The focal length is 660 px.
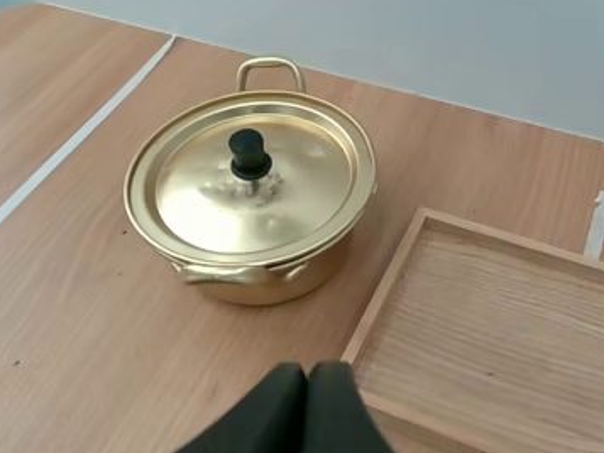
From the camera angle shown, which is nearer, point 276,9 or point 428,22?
point 428,22

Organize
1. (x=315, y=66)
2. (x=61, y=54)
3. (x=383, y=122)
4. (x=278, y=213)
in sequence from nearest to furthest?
(x=278, y=213)
(x=383, y=122)
(x=315, y=66)
(x=61, y=54)

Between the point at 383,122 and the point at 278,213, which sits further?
the point at 383,122

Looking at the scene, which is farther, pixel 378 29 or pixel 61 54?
pixel 61 54

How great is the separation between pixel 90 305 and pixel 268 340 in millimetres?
134

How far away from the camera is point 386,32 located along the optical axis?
57.2 centimetres

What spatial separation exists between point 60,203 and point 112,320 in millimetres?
133

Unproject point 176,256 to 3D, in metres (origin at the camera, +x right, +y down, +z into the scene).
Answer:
(-0.075, 0.018, 0.415)

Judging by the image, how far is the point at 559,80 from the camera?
52.2 centimetres

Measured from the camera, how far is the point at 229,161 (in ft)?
1.524

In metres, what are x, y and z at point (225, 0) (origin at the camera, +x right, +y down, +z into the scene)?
(-0.071, -0.215, 0.634)

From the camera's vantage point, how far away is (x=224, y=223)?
0.431 metres

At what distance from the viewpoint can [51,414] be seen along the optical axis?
1.450 feet

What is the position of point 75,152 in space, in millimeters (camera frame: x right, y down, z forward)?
(-196, -65, 603)

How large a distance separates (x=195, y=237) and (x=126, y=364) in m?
0.103

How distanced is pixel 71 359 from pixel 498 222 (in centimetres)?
32.2

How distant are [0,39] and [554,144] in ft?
1.889

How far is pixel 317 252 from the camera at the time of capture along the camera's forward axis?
16.37 inches

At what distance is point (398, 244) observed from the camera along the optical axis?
0.499 m

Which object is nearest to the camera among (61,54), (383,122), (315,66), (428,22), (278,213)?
(278,213)

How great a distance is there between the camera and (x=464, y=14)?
0.520 meters

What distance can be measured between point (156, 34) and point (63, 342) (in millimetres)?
367

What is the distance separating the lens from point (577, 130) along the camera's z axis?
1.810ft
